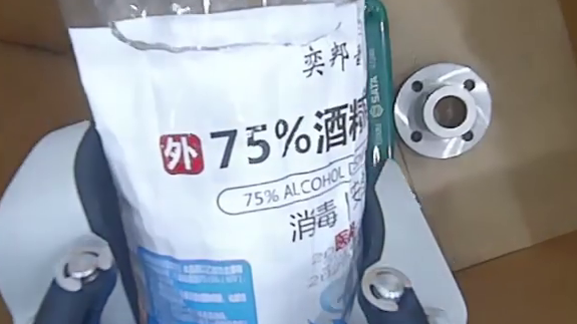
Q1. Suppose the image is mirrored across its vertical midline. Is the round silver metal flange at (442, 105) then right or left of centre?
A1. left

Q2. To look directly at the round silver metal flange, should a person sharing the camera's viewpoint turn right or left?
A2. right

